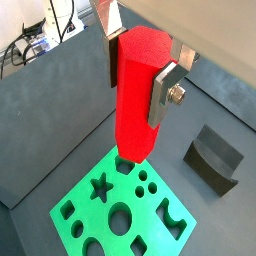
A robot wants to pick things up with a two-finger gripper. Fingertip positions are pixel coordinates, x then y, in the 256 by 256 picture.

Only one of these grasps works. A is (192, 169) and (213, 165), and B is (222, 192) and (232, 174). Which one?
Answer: A

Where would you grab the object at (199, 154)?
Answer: [[223, 169], [226, 199]]

